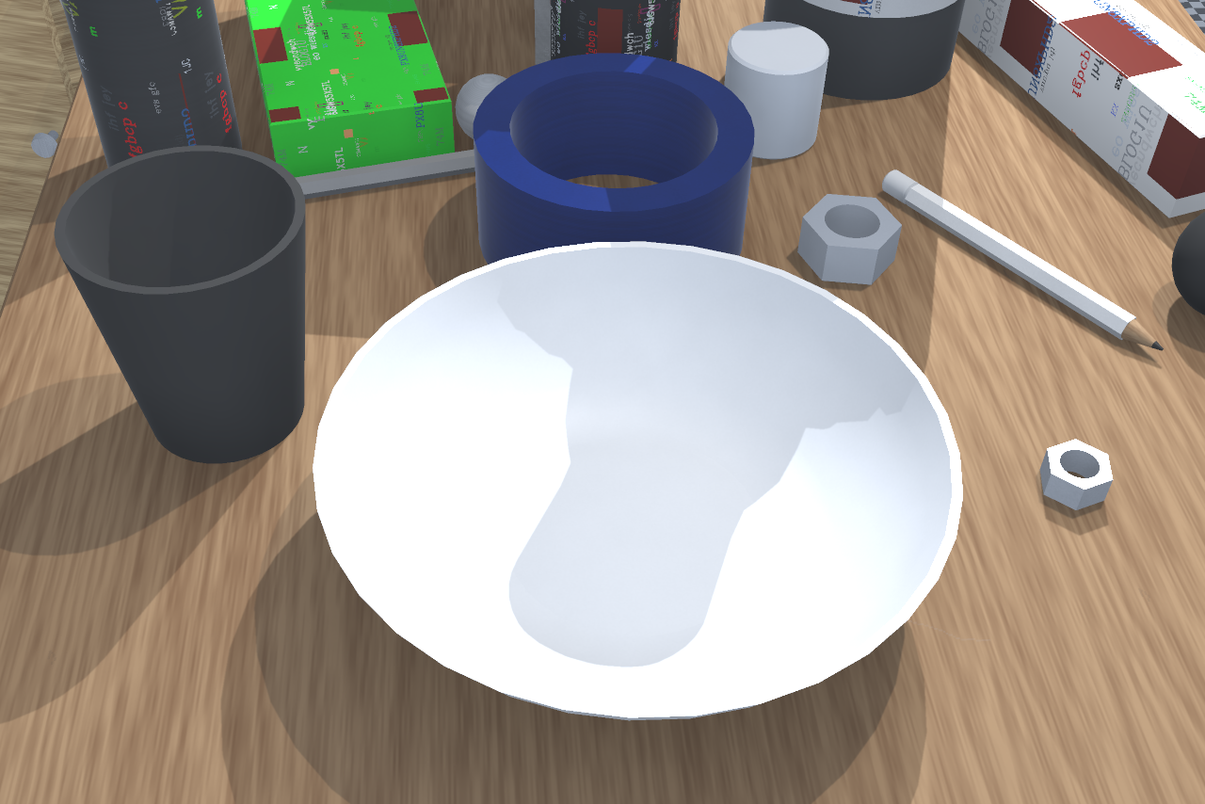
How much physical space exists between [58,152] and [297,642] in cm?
27.7

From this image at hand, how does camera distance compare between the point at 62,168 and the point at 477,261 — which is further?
the point at 62,168

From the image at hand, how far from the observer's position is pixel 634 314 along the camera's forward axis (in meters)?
0.465

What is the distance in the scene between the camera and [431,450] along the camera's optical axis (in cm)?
43.1

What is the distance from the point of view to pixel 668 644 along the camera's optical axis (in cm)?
39.5

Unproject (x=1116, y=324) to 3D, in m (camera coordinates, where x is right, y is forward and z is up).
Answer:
(0.184, 0.494, 0.028)

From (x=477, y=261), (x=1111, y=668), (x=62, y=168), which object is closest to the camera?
(x=1111, y=668)

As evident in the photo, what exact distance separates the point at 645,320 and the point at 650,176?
0.378 feet

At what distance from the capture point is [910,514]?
398mm

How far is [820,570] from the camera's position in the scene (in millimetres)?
408

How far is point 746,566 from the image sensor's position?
416 mm

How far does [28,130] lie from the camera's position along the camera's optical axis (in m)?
1.498

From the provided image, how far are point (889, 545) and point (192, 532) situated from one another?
211mm

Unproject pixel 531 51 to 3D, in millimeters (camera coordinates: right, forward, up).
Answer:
(-33, 632, 160)

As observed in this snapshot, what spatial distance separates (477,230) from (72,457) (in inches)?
6.85

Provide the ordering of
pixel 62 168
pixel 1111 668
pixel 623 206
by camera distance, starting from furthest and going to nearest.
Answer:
pixel 62 168
pixel 623 206
pixel 1111 668

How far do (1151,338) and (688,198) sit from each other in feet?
0.566

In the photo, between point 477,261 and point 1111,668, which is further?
point 477,261

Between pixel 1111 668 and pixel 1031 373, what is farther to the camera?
pixel 1031 373

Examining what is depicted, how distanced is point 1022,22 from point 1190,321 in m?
0.171

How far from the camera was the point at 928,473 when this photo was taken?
40.1cm

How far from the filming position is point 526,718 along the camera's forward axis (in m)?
0.381

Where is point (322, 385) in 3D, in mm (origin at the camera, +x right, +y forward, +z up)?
(-96, 474, 6)
